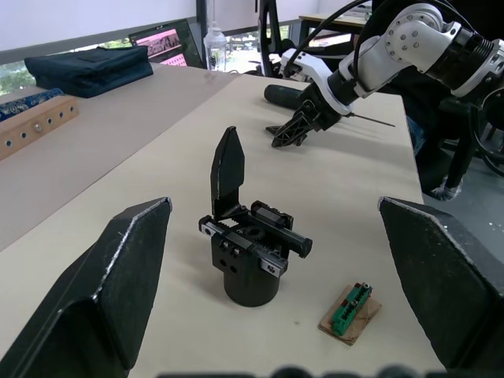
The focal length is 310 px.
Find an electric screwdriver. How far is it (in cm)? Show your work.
Location: (287, 94)
Edges: (280, 107), (285, 87)
Size in pixels = √((285 - 280)² + (107 - 87)²) = 21 px
Physical size ≈ 3.9 cm
Depth = focal length × physical size / size in pixels = 310 × 3.9 / 21 = 57.6 cm
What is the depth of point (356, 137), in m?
0.508
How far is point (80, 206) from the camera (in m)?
0.350
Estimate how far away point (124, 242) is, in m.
0.069
